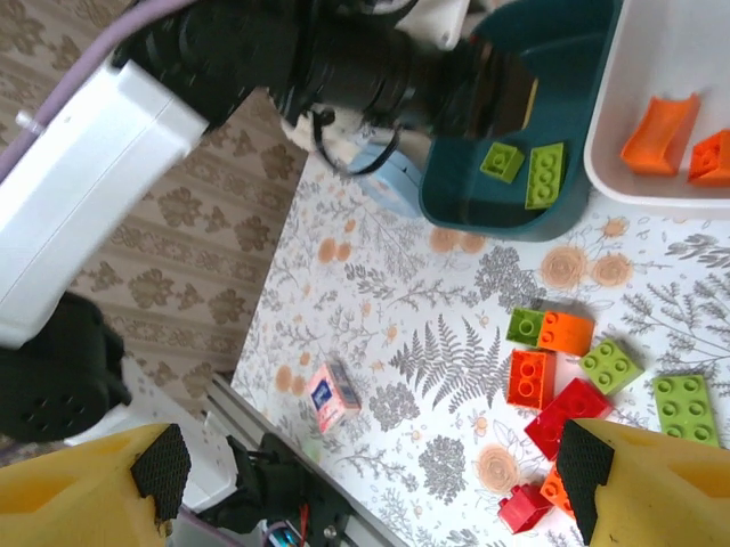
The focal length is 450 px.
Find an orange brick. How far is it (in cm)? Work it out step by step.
Position in the image: (530, 388)
Opposite edges: (529, 407), (535, 352)
Size in pixels = √((535 − 529)² + (407 − 352)²) = 55 px
True size ≈ 4.8 cm
Distance = focal length × true size / size in pixels = 450 × 4.8 / 55 = 39.3 cm
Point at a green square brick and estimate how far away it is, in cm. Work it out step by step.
Position in the image: (607, 365)
Opposite edges: (592, 382), (625, 354)
Size in pixels = √((625 − 592)² + (382 − 354)²) = 43 px
True size ≈ 3.3 cm
Distance = focal length × true size / size in pixels = 450 × 3.3 / 43 = 34.5 cm
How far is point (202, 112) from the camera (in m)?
0.231
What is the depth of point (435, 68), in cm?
29.2
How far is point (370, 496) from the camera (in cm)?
49.5
